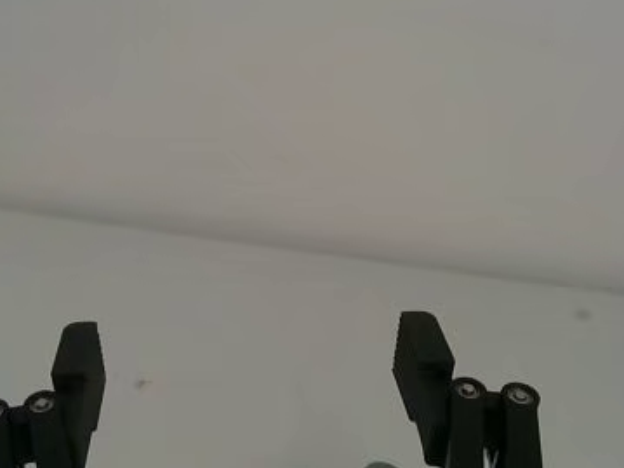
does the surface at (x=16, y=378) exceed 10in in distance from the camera Yes
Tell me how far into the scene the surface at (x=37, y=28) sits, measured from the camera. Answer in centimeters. The range from the camera to the surface at (x=37, y=28) is 43.7cm.
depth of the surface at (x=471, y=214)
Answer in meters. From the viewpoint of this photo, the surface at (x=471, y=214) is 0.479m away.
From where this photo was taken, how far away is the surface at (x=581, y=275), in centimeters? The distance from the camera to the surface at (x=581, y=275) is 50.0cm.
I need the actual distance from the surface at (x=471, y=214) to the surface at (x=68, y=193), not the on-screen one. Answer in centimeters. The 3D distance between the surface at (x=471, y=214) and the surface at (x=68, y=193) comes to 29.6cm.
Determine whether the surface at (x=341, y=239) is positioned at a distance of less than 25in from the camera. Yes
